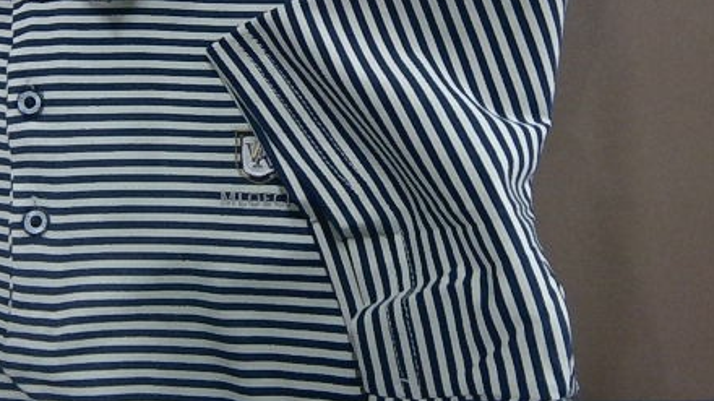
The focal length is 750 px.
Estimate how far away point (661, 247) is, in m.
0.276
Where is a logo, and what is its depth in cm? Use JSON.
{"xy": [253, 166], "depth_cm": 30.2}
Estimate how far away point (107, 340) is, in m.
0.301
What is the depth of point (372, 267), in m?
0.290
